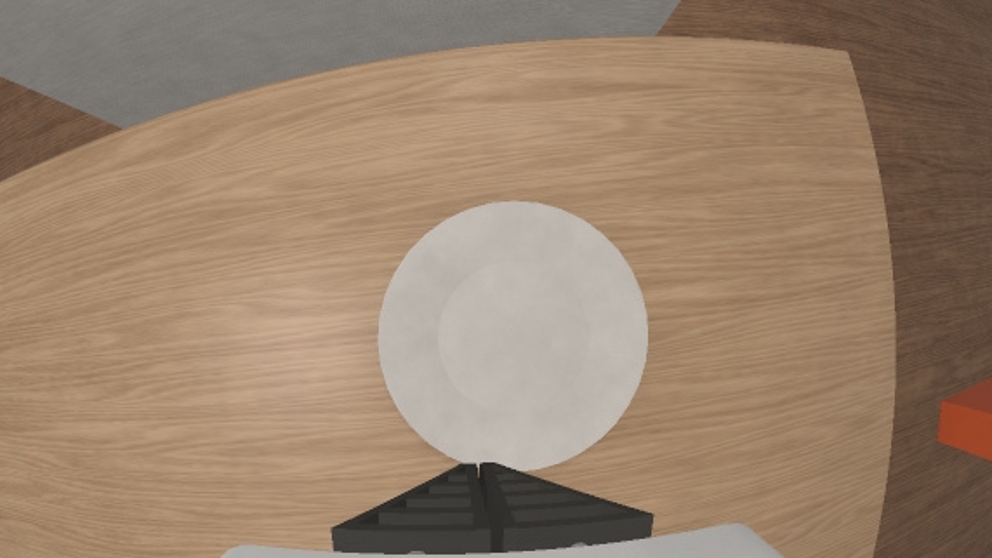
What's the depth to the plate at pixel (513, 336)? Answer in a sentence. The range from the camera to the plate at pixel (513, 336) is 378 mm.
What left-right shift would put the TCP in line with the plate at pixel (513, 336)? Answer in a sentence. With respect to the gripper tips, the lateral displacement of the plate at pixel (513, 336) is 41 mm right.
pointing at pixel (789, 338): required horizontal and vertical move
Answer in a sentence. The horizontal and vertical correction to target pixel (789, 338) is 299 mm right and 19 mm up.
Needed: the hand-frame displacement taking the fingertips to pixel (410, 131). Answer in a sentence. In gripper coordinates, the offset from the fingertips to pixel (410, 131) is 40 mm left, 188 mm up and 225 mm forward.
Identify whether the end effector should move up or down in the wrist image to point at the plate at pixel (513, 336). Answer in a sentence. To line up on the plate at pixel (513, 336), the camera view shows the gripper should go up.
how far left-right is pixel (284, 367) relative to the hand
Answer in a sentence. The sideways correction needed to align the end effector with pixel (284, 367) is 146 mm left.
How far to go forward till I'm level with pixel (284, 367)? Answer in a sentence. Along the gripper's pointing direction, pixel (284, 367) lies ahead of the fingertips by 227 mm.
